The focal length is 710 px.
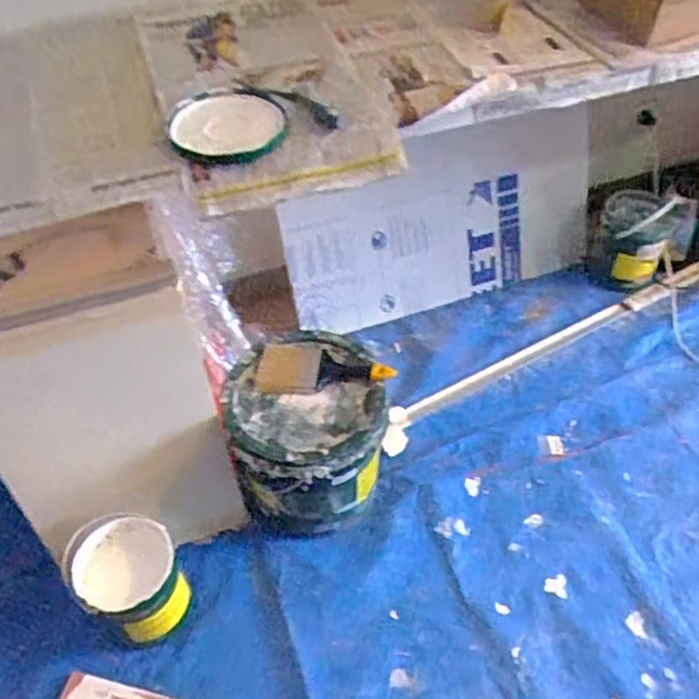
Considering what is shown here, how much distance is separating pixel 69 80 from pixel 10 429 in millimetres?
595

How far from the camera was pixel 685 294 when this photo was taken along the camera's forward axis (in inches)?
78.10

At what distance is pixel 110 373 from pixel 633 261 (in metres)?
1.456

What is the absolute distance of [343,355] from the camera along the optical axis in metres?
1.402

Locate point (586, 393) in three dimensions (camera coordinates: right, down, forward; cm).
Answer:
(58.8, 10.8, 176.7)

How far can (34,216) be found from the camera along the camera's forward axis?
96.3 cm

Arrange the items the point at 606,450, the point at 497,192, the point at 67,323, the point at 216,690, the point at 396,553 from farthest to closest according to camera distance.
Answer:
1. the point at 497,192
2. the point at 606,450
3. the point at 396,553
4. the point at 216,690
5. the point at 67,323

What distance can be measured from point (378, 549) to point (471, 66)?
3.084ft

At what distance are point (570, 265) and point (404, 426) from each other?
0.723 metres

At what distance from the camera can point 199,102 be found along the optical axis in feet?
3.402

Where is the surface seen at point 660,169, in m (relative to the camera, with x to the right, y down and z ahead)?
(0.883, -0.511, 2.019)

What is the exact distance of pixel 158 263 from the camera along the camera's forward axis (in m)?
1.098

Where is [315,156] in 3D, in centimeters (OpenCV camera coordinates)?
(-4.9, -27.8, 102.6)

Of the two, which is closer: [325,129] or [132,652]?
[325,129]

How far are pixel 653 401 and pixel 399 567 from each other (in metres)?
0.771

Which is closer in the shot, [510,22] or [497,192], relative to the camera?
[510,22]

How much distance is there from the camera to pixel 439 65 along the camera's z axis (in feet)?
3.769

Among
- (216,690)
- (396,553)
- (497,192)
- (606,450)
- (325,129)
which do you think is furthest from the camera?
(497,192)

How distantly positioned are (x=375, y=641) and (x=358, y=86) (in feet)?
3.292

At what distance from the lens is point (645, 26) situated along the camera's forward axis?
131.9cm

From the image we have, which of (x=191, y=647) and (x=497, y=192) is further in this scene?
(x=497, y=192)

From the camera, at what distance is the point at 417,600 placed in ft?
4.644

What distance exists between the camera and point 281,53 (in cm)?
120.2
